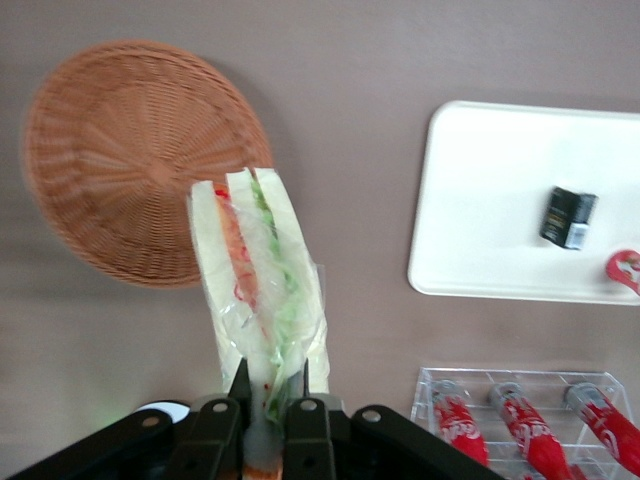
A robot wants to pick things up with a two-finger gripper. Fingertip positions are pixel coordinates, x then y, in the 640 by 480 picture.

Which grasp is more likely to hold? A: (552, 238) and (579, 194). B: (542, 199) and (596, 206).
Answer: B

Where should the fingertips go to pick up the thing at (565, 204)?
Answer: [[551, 246], [578, 183]]

